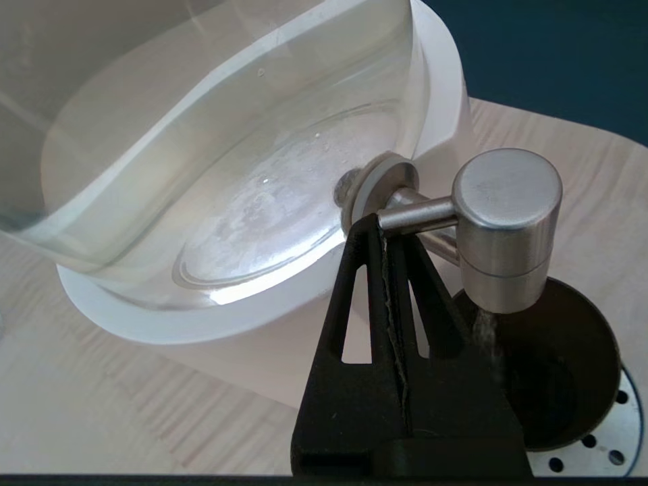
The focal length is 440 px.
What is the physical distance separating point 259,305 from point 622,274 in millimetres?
304

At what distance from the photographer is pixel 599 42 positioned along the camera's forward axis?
2.599ft

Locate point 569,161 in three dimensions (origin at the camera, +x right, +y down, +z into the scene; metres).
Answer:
(0.221, -0.073, 0.388)

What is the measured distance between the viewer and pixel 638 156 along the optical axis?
0.367 meters

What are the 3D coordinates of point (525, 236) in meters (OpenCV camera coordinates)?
(0.045, -0.001, 0.096)

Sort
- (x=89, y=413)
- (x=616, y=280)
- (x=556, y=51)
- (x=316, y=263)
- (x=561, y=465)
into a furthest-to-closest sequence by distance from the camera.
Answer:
(x=556, y=51)
(x=89, y=413)
(x=616, y=280)
(x=561, y=465)
(x=316, y=263)

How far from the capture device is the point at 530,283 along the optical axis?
11.3cm

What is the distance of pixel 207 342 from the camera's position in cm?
15.1

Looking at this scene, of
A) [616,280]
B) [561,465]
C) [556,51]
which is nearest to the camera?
[561,465]

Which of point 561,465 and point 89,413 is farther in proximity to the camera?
point 89,413

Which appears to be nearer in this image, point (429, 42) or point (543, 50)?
point (429, 42)

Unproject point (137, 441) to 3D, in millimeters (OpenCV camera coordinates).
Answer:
(-175, 187, 417)

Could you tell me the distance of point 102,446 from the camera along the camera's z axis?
0.429 m

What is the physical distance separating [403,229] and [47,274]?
617 millimetres

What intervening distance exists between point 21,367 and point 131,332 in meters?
0.475

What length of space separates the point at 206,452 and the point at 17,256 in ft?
1.475

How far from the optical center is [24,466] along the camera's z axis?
0.453m

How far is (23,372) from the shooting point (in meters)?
0.518

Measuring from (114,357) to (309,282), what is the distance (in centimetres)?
41.4

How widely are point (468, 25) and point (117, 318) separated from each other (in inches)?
39.16

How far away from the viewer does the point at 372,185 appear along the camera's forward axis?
13.5cm

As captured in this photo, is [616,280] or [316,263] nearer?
[316,263]

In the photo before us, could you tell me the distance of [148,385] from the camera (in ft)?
1.455
